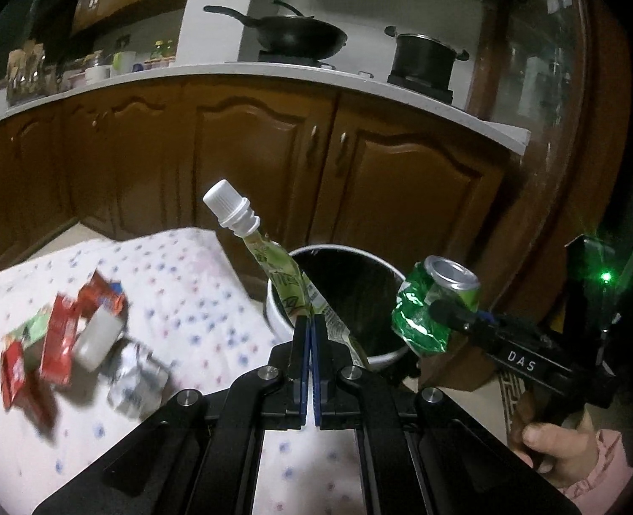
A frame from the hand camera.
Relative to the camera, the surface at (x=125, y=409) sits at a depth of 14.1 cm.
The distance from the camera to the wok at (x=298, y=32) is 57.5 cm.
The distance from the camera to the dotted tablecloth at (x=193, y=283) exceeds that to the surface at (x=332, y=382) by 24.0 cm.
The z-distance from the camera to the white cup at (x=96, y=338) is 14.4 cm.
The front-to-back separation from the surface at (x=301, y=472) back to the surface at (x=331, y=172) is 46.8 cm.
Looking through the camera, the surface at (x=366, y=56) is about 81.8 cm away.
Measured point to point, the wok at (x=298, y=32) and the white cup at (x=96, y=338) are 87.8 cm apart.
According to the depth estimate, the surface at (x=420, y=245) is 67.7 cm from the camera.
